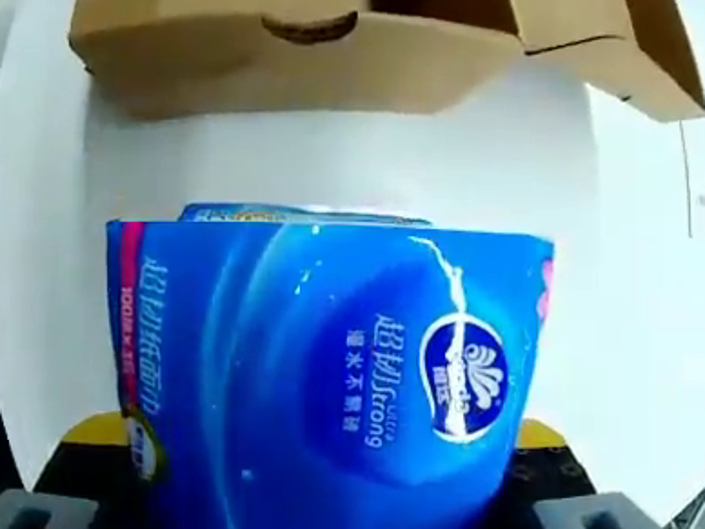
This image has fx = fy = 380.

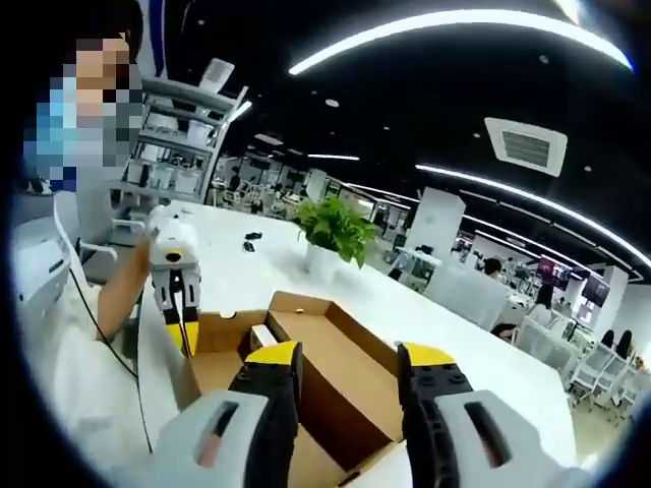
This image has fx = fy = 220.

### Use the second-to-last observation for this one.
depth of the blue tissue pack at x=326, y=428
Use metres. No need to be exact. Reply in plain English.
The blue tissue pack at x=326, y=428 appears at a camera distance of 0.06 m.

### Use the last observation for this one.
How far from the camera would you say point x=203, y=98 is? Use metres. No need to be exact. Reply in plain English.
Point x=203, y=98 is at a depth of 1.51 m.

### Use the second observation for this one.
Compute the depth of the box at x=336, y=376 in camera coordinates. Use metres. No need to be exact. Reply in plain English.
The depth of the box at x=336, y=376 is 0.25 m.

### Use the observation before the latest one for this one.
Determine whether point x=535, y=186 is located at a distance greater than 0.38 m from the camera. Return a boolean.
False

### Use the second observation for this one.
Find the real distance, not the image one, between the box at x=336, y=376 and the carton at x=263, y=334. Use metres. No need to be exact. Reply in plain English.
Taking depth into account, the box at x=336, y=376 and the carton at x=263, y=334 are 0.14 m apart.

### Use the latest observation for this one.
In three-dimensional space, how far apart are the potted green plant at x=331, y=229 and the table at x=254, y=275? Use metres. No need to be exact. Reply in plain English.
The estimated distance from the table at x=254, y=275 to the potted green plant at x=331, y=229 is 0.32 m.

